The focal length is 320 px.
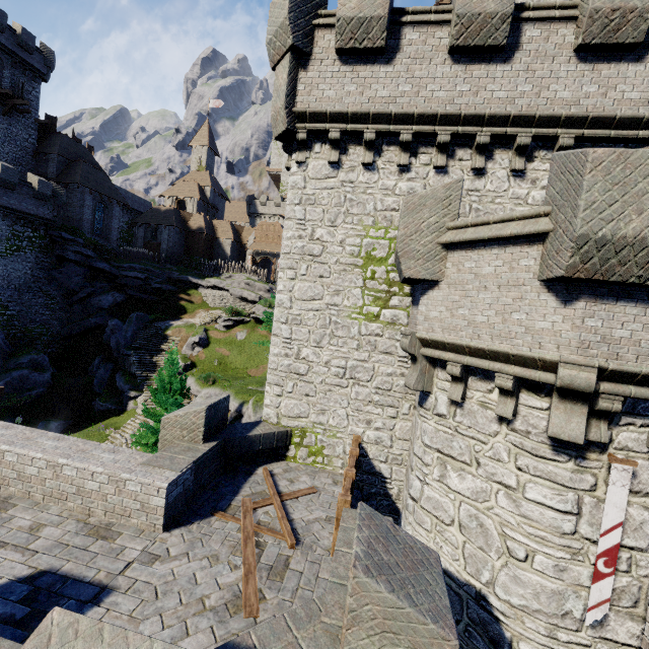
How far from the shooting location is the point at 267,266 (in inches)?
2324

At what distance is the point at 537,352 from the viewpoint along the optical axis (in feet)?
18.2

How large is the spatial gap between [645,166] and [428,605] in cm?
629

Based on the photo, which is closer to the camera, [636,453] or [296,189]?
[636,453]

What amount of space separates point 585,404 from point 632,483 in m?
1.72

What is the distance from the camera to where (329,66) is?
30.1 feet

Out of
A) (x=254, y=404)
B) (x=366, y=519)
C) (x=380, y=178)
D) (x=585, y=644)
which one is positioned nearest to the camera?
(x=366, y=519)

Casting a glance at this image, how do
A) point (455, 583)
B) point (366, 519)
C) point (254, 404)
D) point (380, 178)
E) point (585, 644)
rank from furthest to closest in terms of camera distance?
1. point (254, 404)
2. point (380, 178)
3. point (455, 583)
4. point (585, 644)
5. point (366, 519)

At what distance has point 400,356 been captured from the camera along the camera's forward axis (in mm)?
9406

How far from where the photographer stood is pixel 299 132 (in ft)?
31.1

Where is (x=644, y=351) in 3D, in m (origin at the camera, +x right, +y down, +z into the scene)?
(4.90, 0.41, 4.97)

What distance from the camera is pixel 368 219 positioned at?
372 inches

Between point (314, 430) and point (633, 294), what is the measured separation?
7959 mm

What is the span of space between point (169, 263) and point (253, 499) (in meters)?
45.8

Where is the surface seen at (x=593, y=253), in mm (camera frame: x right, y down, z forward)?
(3886, -1032, 4684)

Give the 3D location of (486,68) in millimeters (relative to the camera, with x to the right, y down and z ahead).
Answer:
(4217, -6676, 8461)

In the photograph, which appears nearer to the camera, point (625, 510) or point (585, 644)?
point (625, 510)

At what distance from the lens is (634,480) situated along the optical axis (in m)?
5.48

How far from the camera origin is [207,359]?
32.3 m

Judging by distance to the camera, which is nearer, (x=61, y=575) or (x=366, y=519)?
(x=366, y=519)

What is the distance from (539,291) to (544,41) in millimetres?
7333

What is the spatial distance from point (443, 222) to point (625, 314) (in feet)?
11.8

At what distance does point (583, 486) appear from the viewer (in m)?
5.61
